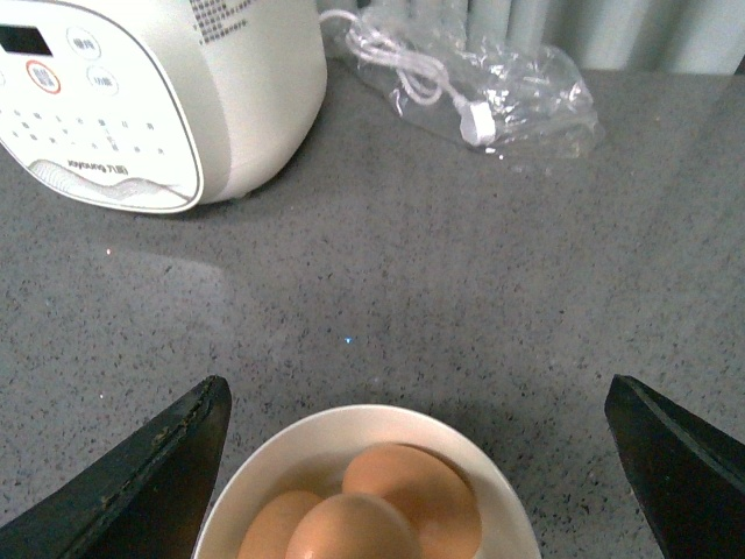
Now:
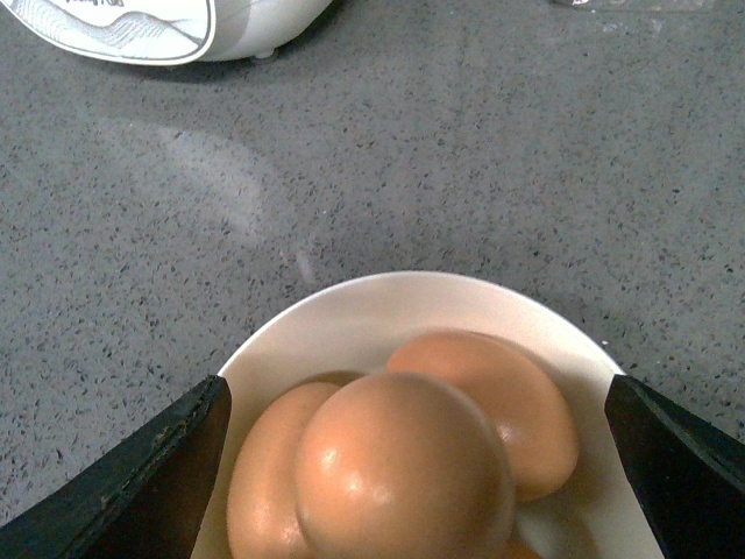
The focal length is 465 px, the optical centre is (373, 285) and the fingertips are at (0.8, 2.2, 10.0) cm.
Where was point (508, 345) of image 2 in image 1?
[431, 457]
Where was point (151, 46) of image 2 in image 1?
[148, 199]
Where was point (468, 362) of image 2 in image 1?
[403, 472]
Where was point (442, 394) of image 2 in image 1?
[378, 510]
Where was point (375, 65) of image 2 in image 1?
[331, 204]
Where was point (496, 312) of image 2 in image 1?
[421, 434]
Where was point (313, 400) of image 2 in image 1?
[292, 508]
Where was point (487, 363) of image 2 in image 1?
[415, 473]
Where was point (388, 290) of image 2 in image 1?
[344, 421]
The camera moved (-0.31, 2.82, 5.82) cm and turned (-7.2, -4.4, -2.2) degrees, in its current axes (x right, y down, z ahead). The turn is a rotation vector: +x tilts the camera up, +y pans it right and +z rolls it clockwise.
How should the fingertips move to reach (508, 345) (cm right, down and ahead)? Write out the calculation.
In image 1: (431, 457)
Lens distortion: small
Corrected for the turn = (431, 457) rotated by (7.2, 4.4, 2.2) degrees = (459, 397)
Disparity in y = 397 − 345 = 52 px
Pixels from centre = 397 − 285 = 112 px
Depth = (focal length × move down − pixels from centre × move ahead) / disparity = (465 × 2.82 − 112 × 5.82) / 52 = (1311.3 − 651.84) / 52 = 659.46 / 52 = 12.7 cm
Right of the camera = (x − centre x) × depth / focal length = (508 − 373) × 12.7 / 465 = 3.7 cm
Down from the camera = (y − centre y) × depth / focal length = (345 − 285) × 12.7 / 465 = 1.6 cm
From the fingertips = (right, down, depth) − fingertips = (3.7, 1.6, 12.7) − (0.8, 2.2, 10.0) = (2.9, -0.6, 2.7) cm
Is that point where the fingertips would close? no
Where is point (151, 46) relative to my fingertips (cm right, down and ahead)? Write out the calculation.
In image 1: (148, 199)
Lens distortion: small
Corrected for the turn = (148, 199) rotated by (7.2, 4.4, 2.2) degrees = (189, 133)
Disparity in y = 133 − 46 = 87 px
Pixels from centre = 133 − 285 = -152 px
Depth = (focal length × move down − pixels from centre × move ahead) / disparity = (465 × 2.82 − (-152) × 5.82) / 87 = (1311.3 − (-884.64)) / 87 = 2195.94 / 87 = 25.2 cm
Right of the camera ≈ -12.2 cm
Down from the camera ≈ -13.1 cm
From the fingertips = (right, down, depth) − fingertips = (-12.2, -13.1, 25.2) − (0.8, 2.2, 10.0) = (-13.0, -15.3, 15.2) cm
Is that point where the fingertips would close? no
